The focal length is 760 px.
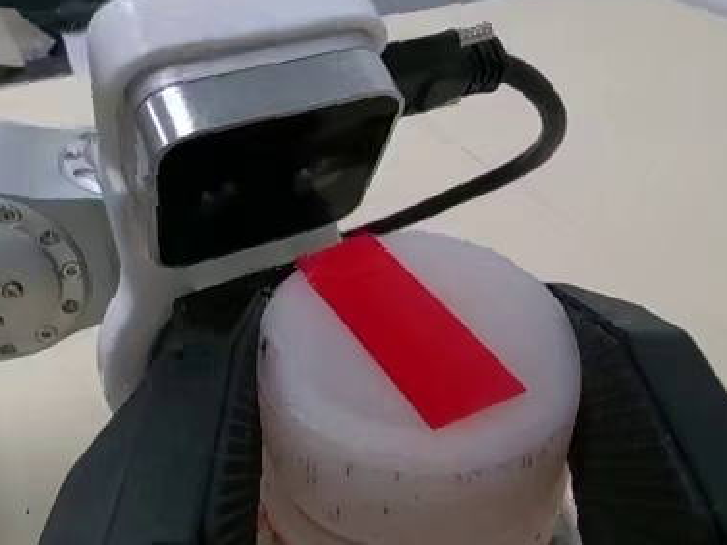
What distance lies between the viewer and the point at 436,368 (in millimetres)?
83

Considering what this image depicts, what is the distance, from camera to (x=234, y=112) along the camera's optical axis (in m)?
0.107

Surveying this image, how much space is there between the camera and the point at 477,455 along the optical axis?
0.254 feet

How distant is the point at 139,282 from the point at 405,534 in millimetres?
78

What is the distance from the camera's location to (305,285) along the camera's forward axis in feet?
0.307

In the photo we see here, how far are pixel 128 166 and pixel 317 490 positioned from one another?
0.064 metres

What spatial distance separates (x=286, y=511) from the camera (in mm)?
88

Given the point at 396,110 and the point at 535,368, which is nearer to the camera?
the point at 535,368

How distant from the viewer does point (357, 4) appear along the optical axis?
11.0cm

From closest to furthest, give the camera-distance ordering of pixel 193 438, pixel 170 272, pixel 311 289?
pixel 193 438 < pixel 311 289 < pixel 170 272

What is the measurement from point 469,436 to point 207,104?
2.31 inches

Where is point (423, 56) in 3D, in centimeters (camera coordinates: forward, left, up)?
(13.5, -1.0, 3.8)

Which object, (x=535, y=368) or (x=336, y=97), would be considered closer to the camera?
(x=535, y=368)

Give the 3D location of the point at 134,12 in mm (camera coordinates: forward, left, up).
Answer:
(107, 33, 38)

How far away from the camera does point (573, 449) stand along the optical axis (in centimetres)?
8.2

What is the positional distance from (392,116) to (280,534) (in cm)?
6.4

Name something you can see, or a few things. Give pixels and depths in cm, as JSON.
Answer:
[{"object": "cap", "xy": [411, 353], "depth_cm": 8.5}]

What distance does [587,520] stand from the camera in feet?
0.267
